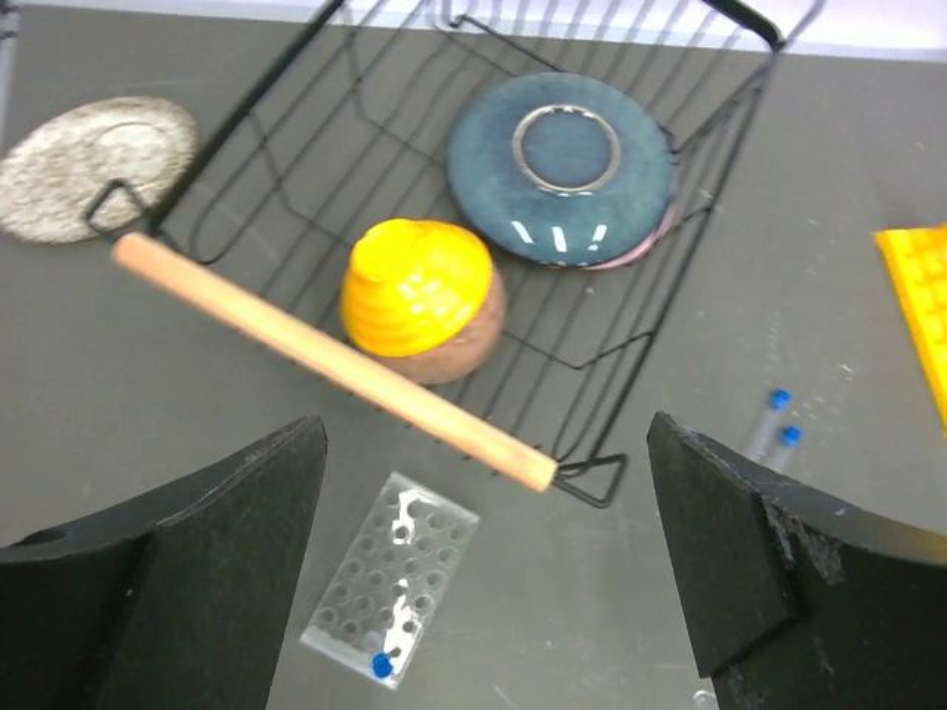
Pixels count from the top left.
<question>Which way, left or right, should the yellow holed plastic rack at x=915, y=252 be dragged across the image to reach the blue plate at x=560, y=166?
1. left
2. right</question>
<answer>1.</answer>
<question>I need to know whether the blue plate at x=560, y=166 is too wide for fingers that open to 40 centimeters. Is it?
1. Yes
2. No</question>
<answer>2.</answer>
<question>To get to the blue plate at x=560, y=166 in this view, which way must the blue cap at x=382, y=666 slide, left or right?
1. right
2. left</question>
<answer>1.</answer>
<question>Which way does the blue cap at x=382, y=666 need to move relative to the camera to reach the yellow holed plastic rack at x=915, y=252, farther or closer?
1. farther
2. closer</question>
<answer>1.</answer>
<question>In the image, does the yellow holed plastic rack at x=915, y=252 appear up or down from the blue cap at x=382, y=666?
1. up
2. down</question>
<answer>1.</answer>
